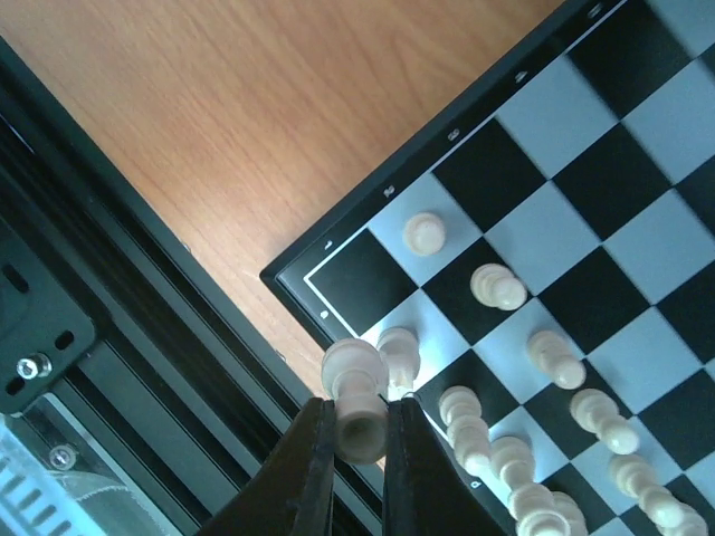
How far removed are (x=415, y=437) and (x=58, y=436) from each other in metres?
0.22

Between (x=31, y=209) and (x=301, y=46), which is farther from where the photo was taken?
(x=31, y=209)

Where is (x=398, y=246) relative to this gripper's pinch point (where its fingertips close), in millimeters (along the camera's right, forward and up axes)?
(15, 75, 42)

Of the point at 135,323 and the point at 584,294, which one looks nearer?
the point at 584,294

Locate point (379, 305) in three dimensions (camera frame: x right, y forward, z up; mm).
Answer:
(8, 174, -15)

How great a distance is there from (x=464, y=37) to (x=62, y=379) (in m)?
0.24

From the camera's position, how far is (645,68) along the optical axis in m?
0.16

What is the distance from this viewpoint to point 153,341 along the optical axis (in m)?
0.21

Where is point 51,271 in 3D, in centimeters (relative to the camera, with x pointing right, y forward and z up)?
(-13.6, 19.3, -0.2)

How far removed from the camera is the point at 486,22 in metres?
0.17

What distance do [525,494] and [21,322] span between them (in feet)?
0.72

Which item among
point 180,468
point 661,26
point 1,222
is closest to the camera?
point 661,26

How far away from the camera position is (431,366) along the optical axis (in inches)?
6.92

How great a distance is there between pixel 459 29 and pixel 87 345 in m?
0.21

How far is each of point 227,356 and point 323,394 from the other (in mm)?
59

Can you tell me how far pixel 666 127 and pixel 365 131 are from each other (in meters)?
0.11

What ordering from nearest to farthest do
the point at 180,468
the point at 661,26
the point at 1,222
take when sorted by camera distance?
the point at 661,26 < the point at 1,222 < the point at 180,468

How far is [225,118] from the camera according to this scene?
18.5 centimetres

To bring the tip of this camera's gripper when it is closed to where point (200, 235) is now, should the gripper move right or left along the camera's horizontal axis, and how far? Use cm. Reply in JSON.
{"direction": "left", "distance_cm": 7.0}

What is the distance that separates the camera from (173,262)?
0.22 metres

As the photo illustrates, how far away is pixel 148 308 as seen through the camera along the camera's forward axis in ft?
0.71

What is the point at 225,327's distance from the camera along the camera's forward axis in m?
0.22

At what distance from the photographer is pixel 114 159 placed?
0.19m

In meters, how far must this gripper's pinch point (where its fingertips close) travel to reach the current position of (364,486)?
0.14

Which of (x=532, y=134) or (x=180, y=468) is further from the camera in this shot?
(x=180, y=468)

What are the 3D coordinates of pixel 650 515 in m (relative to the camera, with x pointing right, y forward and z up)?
(0.103, 0.153, -0.087)

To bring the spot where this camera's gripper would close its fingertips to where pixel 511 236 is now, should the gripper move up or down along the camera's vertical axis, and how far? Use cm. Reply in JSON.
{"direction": "up", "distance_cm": 4.6}
